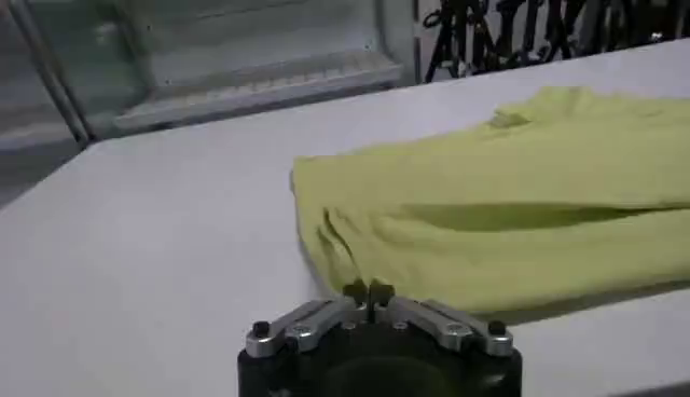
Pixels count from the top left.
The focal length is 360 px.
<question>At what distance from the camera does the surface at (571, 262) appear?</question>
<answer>That's 0.25 m.</answer>
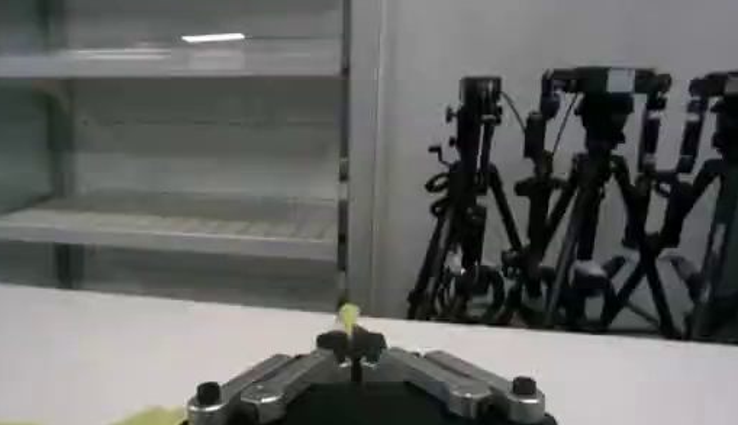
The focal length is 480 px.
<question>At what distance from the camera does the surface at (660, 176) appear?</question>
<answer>That's 1.16 m.</answer>
